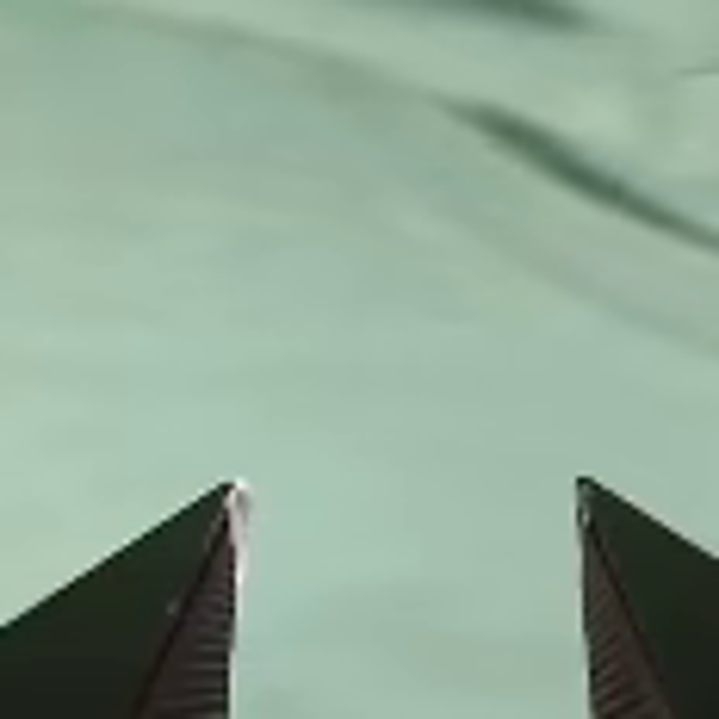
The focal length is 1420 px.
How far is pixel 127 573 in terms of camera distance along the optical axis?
13.9cm

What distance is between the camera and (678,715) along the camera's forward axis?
0.437ft

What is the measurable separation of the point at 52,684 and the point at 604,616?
71 mm

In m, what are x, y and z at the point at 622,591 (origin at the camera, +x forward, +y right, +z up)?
(0.153, 0.028, -0.025)

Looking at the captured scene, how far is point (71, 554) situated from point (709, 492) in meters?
0.174

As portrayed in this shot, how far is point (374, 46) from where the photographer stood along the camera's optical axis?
0.303 m

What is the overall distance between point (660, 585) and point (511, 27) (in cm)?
17.5

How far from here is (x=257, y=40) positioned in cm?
31.1

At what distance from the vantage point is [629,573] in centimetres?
15.1

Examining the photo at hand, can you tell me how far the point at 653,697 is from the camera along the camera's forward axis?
14.2cm

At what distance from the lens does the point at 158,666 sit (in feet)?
0.427

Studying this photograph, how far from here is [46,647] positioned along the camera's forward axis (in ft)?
0.400

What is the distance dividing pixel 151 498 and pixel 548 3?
0.167 meters

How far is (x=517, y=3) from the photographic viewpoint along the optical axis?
0.289m

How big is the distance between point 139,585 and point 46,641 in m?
0.014

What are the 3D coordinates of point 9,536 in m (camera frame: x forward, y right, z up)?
(0.394, -0.097, -0.049)

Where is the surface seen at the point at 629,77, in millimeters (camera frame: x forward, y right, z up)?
(288, 55, 57)
